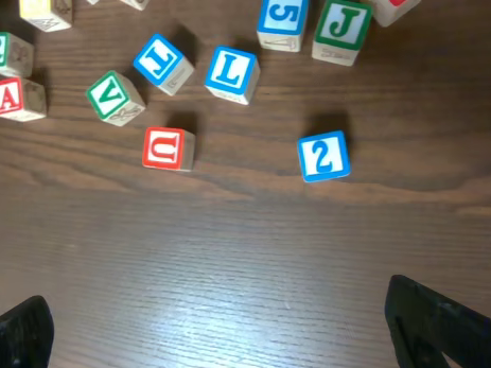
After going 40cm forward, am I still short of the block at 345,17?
nope
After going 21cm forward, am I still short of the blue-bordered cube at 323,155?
nope
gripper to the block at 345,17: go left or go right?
right
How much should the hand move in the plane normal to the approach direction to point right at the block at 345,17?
right: 8.9cm, up: 8.1cm
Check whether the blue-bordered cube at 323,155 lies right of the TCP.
yep
